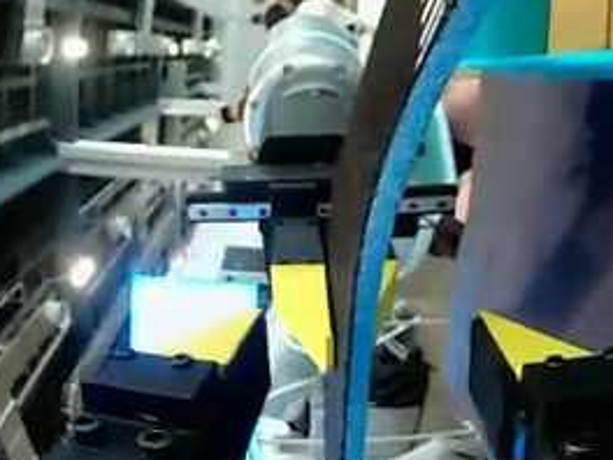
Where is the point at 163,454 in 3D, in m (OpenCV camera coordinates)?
(-0.027, 0.042, 0.080)

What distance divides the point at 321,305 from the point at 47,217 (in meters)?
7.791

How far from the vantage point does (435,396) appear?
3.269 m

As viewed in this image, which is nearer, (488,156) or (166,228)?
(488,156)

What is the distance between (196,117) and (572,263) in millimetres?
7509

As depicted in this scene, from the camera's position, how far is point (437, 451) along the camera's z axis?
2205mm

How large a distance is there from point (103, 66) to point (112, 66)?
0.171 meters

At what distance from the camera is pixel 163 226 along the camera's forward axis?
7.528 metres

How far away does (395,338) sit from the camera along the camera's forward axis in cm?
381.5

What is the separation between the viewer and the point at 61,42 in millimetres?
6316

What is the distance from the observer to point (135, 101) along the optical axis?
764.2cm

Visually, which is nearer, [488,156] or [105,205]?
[488,156]

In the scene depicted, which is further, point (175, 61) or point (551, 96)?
point (175, 61)

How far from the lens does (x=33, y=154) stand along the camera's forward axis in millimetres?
6152

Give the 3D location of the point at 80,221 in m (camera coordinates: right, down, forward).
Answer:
(-3.578, 0.005, 7.175)

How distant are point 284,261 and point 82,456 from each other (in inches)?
5.43

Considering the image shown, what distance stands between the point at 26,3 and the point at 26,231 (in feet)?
10.486

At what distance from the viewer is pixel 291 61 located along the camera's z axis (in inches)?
12.36

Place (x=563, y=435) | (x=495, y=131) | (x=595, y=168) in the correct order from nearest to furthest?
(x=563, y=435) < (x=595, y=168) < (x=495, y=131)

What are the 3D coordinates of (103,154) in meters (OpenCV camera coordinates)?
(-2.928, -0.962, 6.538)

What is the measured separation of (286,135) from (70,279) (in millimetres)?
7611

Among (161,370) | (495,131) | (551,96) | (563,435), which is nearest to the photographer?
(563,435)

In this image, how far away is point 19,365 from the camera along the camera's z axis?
5.924 metres
